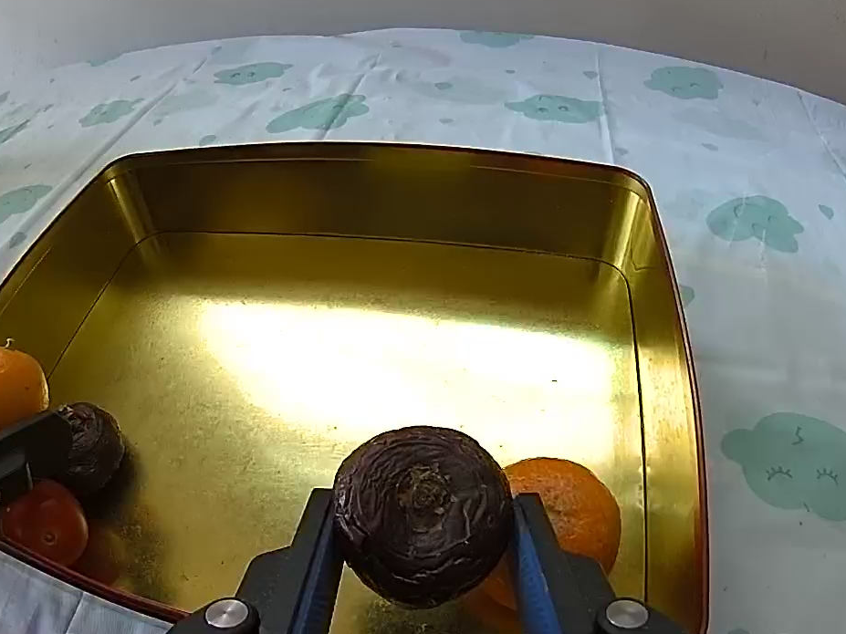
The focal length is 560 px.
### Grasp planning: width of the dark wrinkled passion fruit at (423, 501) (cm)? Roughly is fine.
approx. 3 centimeters

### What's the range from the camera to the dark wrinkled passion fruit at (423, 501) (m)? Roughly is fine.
approx. 0.11 meters

